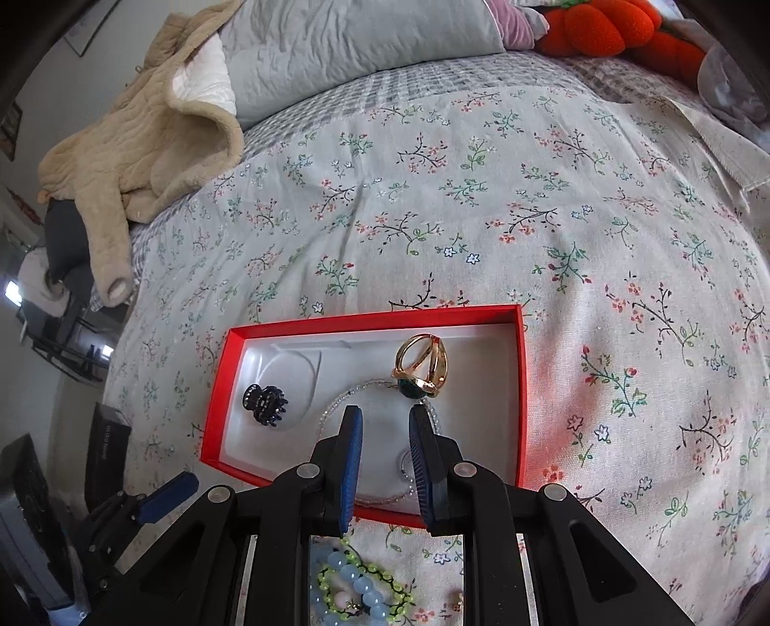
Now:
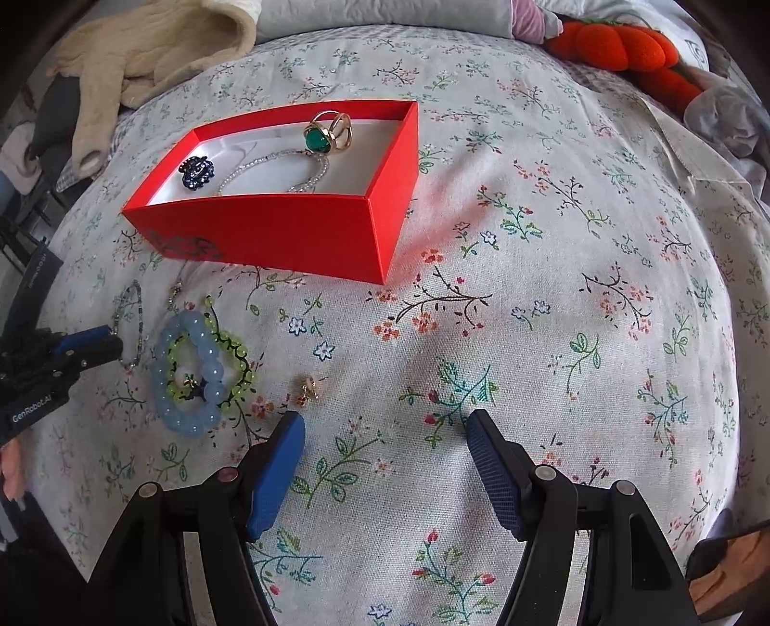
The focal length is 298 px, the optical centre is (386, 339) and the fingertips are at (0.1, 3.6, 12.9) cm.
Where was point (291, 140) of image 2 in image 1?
[367, 355]
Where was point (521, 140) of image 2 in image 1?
[604, 246]
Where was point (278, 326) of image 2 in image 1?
[423, 560]
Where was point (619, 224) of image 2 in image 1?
[707, 329]
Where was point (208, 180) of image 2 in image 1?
[284, 411]
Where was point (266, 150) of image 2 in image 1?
[340, 371]
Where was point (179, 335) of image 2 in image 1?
[324, 568]
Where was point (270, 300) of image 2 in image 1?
[410, 542]
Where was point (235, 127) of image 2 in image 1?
[286, 331]
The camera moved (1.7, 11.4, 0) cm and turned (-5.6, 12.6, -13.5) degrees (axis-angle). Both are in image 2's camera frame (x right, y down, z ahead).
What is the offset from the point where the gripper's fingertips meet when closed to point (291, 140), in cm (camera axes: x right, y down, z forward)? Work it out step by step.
In image 1: (367, 355)
Lens distortion: too large to triangulate
Depth by eye ≈ 15.0 cm
Right of the camera ≈ -6.0 cm
Down from the camera ≈ -12.6 cm
From the fingertips = (right, down, depth) - fingertips = (-6.0, -12.6, 15.0) - (0.1, 3.6, 12.9) = (-6.1, -16.2, 2.1) cm
Between the fingers? no
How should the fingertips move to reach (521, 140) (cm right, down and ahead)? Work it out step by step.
In image 1: (604, 246)
Lens distortion: too large to triangulate
Depth by eye ≈ 18.5 cm
Right of the camera ≈ 11.1 cm
Down from the camera ≈ -16.3 cm
From the fingertips = (right, down, depth) - fingertips = (11.1, -16.3, 18.5) - (0.1, 3.6, 12.9) = (11.0, -19.9, 5.6) cm
Between the fingers? no
